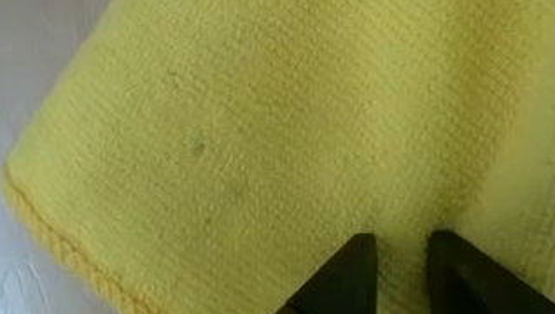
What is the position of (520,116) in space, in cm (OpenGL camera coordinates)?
(4.1, 0.7, -9.1)

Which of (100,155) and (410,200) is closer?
(410,200)

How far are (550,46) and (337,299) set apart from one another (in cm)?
5.4

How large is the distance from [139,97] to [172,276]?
0.038m

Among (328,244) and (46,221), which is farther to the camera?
(46,221)

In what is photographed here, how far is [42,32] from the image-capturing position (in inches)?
5.87

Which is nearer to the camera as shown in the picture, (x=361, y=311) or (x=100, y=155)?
(x=361, y=311)

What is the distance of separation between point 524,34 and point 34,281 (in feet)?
0.447

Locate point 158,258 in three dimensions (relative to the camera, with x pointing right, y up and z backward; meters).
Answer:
(-0.025, -0.021, -0.123)

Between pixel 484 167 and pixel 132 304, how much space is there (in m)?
0.079

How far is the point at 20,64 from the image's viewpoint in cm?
15.4

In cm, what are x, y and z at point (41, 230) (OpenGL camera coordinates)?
(-5.3, -1.7, -13.6)

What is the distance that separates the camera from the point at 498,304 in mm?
70

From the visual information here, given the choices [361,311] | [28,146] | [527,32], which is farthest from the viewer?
[28,146]

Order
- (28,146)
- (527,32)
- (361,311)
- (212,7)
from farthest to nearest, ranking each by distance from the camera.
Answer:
(28,146) → (212,7) → (527,32) → (361,311)

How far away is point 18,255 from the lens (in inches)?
6.35

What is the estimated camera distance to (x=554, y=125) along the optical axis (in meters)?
0.086

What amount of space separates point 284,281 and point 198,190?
0.026 metres

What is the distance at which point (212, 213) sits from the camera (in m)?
0.118

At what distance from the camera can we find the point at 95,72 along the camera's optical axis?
13.1 cm

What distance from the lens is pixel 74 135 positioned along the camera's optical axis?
132 millimetres

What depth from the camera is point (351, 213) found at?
0.106m
